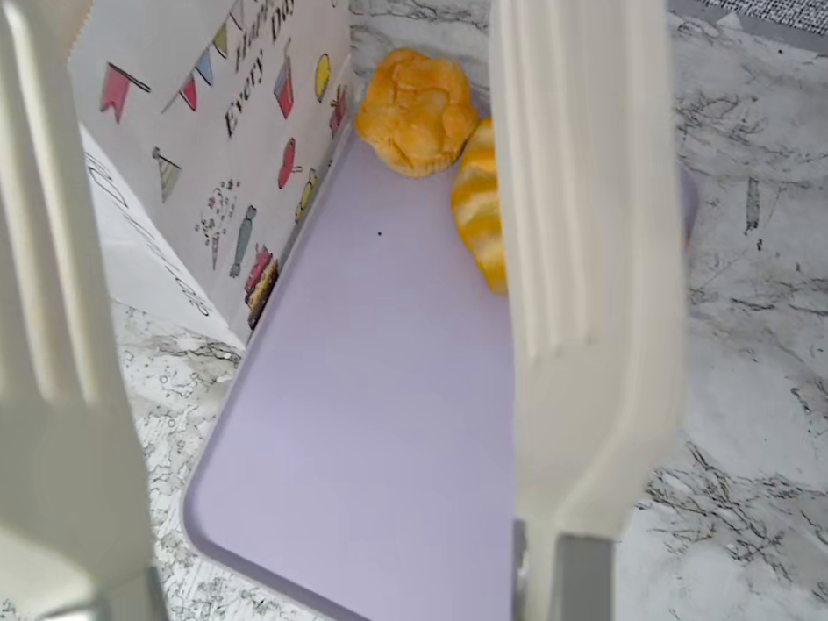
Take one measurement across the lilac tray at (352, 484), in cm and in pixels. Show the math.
Actual size ≈ 24.2 cm
Edge pixels: (331, 617), (480, 276)
Size in pixels = √((480 − 331)² + (617 − 276)²) = 372 px
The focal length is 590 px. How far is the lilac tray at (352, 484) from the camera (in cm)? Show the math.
Depth = focal length × actual size ÷ size in pixels = 590 × 24.2 ÷ 372 = 38.4 cm
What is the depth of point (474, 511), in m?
0.39
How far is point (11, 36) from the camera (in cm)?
7.4
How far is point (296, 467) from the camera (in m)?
0.40
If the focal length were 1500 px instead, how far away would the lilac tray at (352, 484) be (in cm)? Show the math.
Depth = focal length × actual size ÷ size in pixels = 1500 × 24.2 ÷ 372 = 97.6 cm
